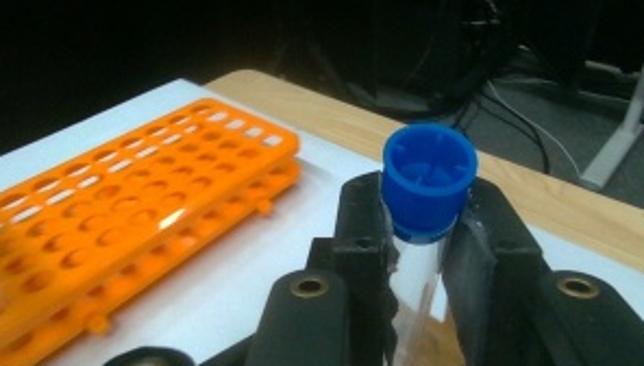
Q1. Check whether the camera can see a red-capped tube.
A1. Nope

Q2. Quick sanity check: pixel column 401, row 199 more than 0.042 m out from the camera?
A2. Yep

Q3. Tell me how far it is between pixel column 320, row 75 and pixel column 318, row 321. Answer in metres.
A3. 1.611

Q4. Where in the image can you see a blue-capped tube? If it isn't there, say 'skip'.
A4. column 423, row 245

